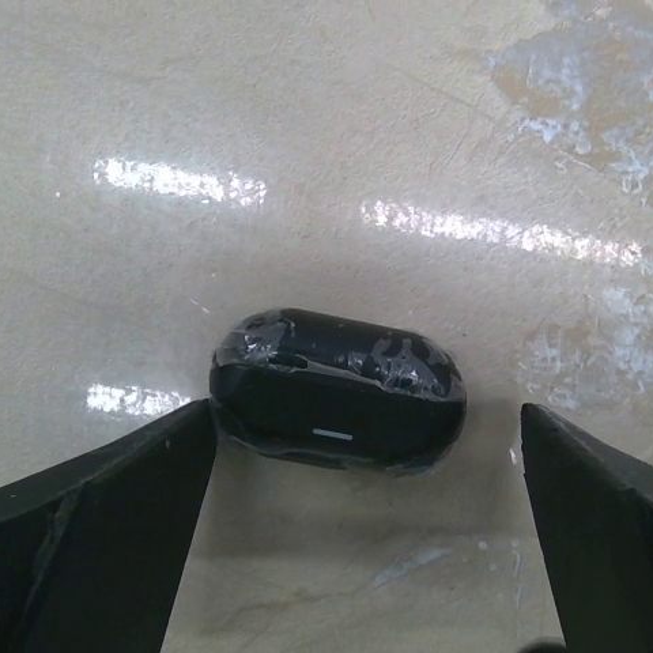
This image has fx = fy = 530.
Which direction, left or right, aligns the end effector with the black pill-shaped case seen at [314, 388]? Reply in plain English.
That's left.
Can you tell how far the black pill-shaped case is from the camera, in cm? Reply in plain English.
Roughly 12.8 cm from the viewpoint.
